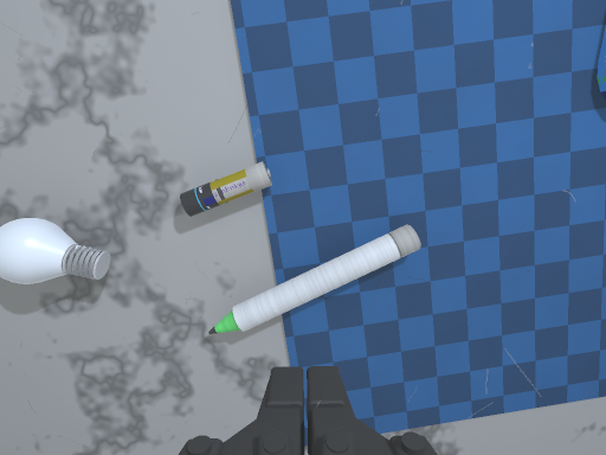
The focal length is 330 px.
Query: How far is point (x=539, y=207) from me, looking through this camera?
Options: 129 mm | 335 mm | 538 mm | 208 mm
Result: 208 mm
Query: How far is the battery near (x=226, y=188) from me, looking through this camera?
Options: 182 mm | 285 mm
Result: 182 mm
Query: How far is the bulb near (x=45, y=254) from me, looking through this camera?
Options: 63 mm | 103 mm | 170 mm
Result: 170 mm
Query: How far is point (x=72, y=185) from me, looking through this camera?
Options: 128 mm | 56 mm | 85 mm | 193 mm
Result: 193 mm
Query: How far is the marker near (x=320, y=280) from me, looking through this camera?
Options: 192 mm | 412 mm
Result: 192 mm
Query: How far is point (x=598, y=244) from me, looking through this camera?
Options: 327 mm | 497 mm | 141 mm | 215 mm
Result: 215 mm
